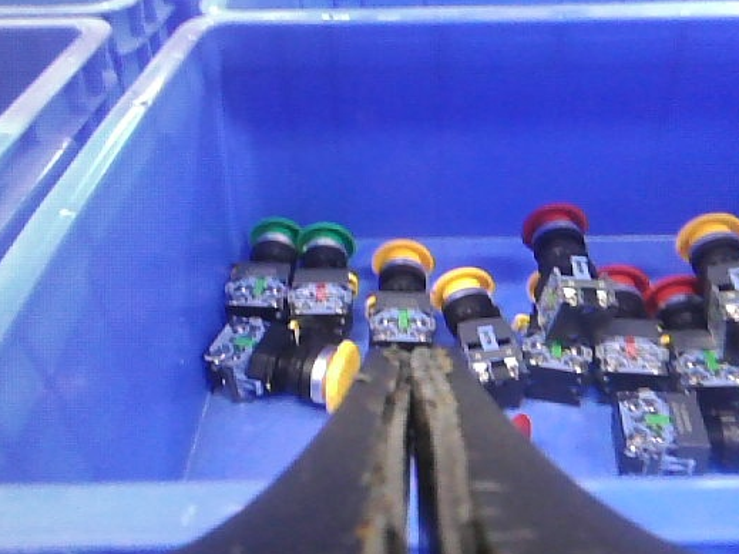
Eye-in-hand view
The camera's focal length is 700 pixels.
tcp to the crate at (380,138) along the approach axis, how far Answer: Approx. 334 millimetres.
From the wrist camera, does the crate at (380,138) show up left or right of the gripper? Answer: Looks like left.
